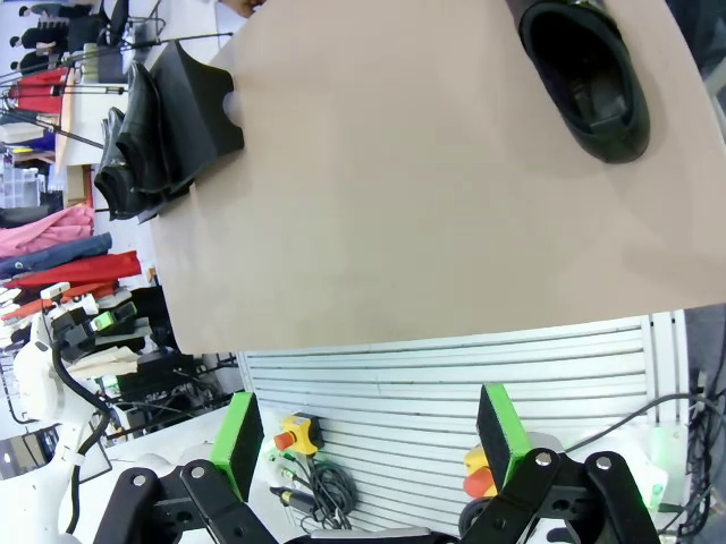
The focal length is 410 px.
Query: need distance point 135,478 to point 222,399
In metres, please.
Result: around 3.230 m
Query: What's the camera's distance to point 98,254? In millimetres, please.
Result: around 1773 mm
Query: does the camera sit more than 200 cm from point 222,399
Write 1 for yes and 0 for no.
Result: 1
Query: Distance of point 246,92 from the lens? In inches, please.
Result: around 25.7 in
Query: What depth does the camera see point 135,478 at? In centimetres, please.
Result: around 8.2 cm
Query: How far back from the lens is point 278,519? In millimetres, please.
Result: around 1084 mm
